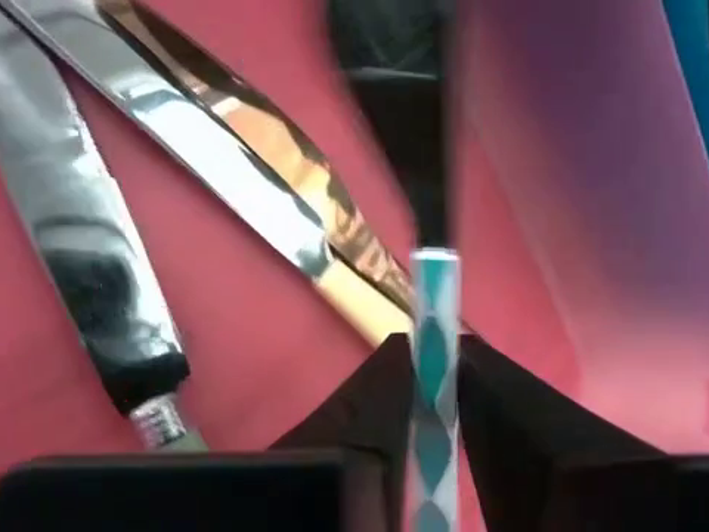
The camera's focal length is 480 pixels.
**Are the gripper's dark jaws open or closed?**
They are closed around a patterned handle.

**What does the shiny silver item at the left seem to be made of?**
Polished metal

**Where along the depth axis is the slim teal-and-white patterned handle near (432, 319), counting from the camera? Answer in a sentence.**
Looking through the camera, the slim teal-and-white patterned handle near (432, 319) is about 92 mm away.

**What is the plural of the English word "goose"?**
Geese

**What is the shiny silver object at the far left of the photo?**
It is a table knife.

